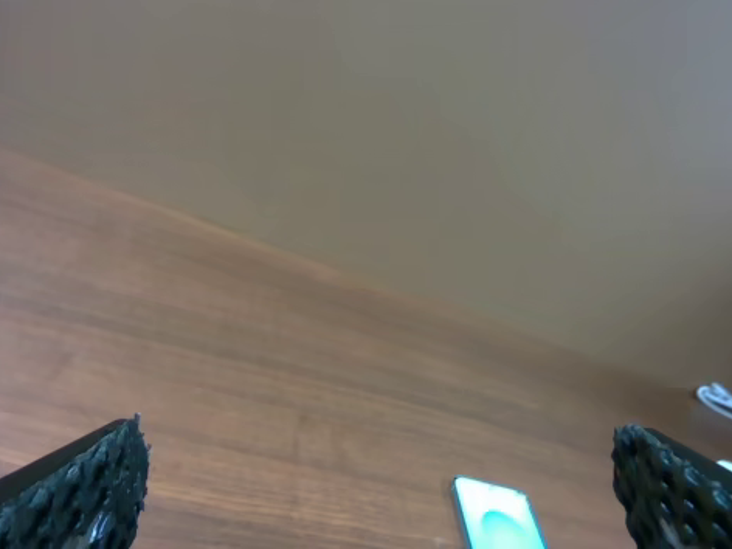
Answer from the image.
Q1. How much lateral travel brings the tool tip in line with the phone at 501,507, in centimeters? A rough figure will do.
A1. 9cm to the right, approximately.

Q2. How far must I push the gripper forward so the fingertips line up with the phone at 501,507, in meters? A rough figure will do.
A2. The phone at 501,507: 0.20m.

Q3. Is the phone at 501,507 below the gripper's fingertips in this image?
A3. Yes.

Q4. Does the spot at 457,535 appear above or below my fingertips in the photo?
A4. In the photo, the spot at 457,535 is below the fingertips.

